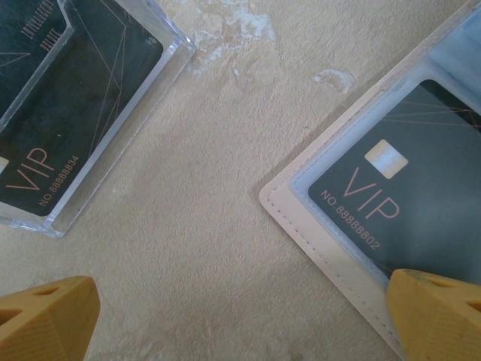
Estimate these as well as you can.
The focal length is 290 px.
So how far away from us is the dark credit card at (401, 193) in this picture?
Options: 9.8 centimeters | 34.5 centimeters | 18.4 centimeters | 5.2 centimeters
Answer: 9.8 centimeters
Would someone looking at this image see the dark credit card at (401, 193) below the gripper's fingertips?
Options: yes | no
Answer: no
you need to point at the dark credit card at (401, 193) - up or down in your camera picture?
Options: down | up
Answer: up
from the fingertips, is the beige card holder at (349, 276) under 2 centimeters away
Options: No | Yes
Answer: No
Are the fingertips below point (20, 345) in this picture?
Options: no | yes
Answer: no
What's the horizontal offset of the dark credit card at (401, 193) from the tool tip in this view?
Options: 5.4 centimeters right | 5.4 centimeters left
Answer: 5.4 centimeters right
